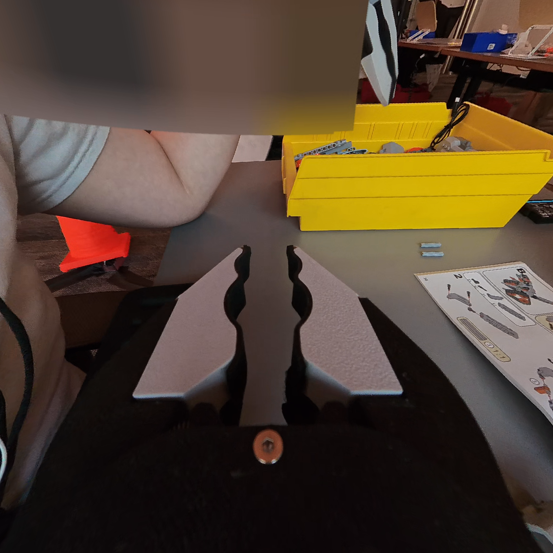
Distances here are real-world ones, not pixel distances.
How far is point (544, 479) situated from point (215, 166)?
38.0 centimetres

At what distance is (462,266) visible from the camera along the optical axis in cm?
28.6

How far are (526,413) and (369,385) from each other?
0.200 m

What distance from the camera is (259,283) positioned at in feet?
0.882

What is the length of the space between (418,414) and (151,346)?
0.240ft

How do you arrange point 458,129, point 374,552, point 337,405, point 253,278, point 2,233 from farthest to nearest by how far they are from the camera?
point 458,129 > point 253,278 > point 2,233 > point 337,405 > point 374,552

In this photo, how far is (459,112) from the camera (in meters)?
0.403

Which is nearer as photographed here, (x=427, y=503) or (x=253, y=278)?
(x=427, y=503)

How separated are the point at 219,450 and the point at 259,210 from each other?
0.348 metres

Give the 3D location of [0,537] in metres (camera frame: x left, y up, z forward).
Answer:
(0.134, -0.126, 0.124)

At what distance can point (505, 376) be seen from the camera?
0.622 ft

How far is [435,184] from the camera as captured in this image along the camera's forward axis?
27.9 centimetres

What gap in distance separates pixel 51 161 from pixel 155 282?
134 millimetres

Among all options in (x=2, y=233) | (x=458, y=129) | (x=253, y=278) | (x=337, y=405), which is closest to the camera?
(x=337, y=405)

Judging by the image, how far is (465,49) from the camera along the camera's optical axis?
1966 millimetres

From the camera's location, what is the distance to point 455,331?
0.228 metres

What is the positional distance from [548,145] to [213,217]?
0.403 meters

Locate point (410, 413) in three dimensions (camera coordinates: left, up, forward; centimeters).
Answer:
(-3.1, -3.2, 6.1)

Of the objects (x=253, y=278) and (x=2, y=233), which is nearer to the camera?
(x=2, y=233)

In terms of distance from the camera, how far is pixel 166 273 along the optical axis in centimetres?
28.0

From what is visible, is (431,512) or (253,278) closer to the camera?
(431,512)

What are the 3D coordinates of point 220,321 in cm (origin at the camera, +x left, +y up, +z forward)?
(1.9, -1.5, 8.5)

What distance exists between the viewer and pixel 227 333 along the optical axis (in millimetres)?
81
